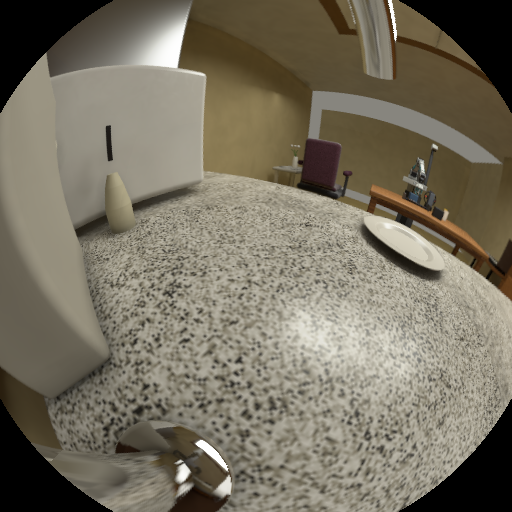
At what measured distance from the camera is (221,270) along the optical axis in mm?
211

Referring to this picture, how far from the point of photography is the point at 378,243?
0.305 metres

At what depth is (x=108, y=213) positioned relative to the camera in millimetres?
243

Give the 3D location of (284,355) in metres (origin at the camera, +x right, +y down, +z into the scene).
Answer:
(0.023, 0.082, 0.128)

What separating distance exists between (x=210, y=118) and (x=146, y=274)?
93.50 inches

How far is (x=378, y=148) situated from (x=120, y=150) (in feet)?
22.872

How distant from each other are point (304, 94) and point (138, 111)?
15.394 feet

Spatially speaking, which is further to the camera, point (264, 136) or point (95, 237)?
point (264, 136)

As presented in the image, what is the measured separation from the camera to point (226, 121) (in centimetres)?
191.7

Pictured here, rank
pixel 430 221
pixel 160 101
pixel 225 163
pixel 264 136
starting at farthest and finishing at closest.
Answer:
1. pixel 264 136
2. pixel 225 163
3. pixel 430 221
4. pixel 160 101

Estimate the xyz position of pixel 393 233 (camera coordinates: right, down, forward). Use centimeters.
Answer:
(34.9, -5.7, 35.1)

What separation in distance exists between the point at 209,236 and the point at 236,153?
2595 millimetres

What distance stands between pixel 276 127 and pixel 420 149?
5216mm

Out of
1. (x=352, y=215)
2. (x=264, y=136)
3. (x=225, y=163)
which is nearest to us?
(x=352, y=215)

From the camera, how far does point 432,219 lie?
3.519ft

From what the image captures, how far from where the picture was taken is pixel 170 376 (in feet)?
0.337

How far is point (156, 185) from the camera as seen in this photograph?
36.8 cm

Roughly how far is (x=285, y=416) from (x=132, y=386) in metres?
0.118

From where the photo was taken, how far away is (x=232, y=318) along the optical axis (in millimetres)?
156

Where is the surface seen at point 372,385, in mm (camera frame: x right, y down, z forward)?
(99, 110, 98)

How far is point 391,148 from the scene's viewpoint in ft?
12.948

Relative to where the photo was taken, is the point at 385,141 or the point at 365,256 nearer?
the point at 365,256

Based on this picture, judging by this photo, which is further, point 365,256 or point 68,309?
point 365,256
